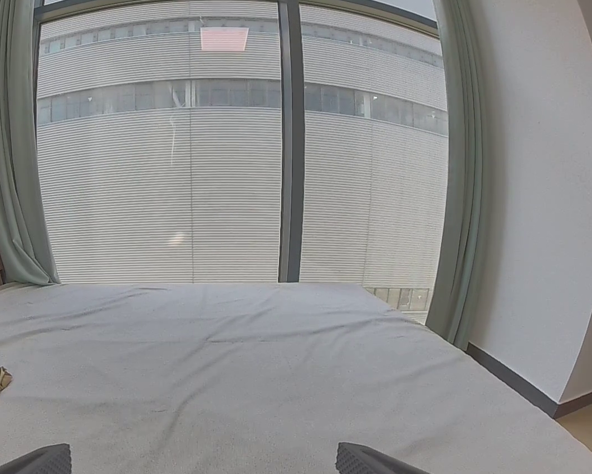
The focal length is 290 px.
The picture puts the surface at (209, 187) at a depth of 150 centimeters.
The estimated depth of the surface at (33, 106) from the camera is 104 centimeters.
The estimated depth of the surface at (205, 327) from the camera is 83 centimeters.
